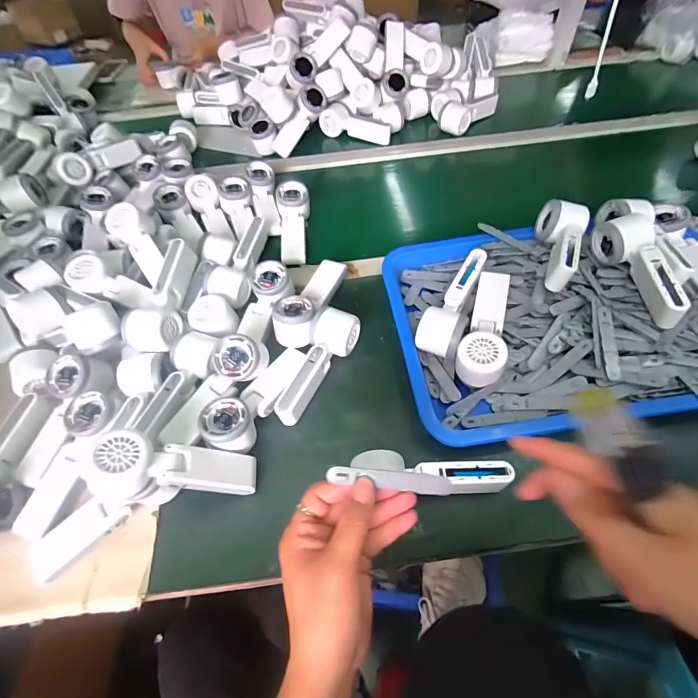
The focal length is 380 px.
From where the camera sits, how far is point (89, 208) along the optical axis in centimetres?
73.1

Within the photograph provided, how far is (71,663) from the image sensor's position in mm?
723

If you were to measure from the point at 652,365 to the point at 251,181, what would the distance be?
709 millimetres

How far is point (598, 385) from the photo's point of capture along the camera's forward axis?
1.474ft

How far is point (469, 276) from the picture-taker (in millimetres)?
518

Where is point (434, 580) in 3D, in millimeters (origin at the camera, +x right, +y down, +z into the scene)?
(138, 373, 617)

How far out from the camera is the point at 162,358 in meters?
0.503

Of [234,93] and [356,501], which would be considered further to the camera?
[234,93]

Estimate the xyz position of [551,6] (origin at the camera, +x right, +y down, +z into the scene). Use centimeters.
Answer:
(64.3, -108.7, 121.6)

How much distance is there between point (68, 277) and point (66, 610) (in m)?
0.423

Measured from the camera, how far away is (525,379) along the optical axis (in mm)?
482

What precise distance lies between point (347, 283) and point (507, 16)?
1010 millimetres

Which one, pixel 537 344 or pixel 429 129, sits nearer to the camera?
pixel 537 344

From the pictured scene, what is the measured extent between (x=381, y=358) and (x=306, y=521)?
277 millimetres

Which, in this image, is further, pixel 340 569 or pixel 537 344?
pixel 537 344

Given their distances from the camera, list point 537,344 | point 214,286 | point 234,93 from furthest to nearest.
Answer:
point 234,93 → point 214,286 → point 537,344

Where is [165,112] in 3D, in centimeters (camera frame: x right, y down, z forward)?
(-53.5, -69.1, 111.9)

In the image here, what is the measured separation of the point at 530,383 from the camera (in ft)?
1.551

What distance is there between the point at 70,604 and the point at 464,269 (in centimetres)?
59.3

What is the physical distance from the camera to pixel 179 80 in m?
1.092

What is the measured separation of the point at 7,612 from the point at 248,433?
303mm

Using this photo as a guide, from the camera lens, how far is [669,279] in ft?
1.506

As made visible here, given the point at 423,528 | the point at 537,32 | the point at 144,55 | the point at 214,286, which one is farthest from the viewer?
the point at 144,55
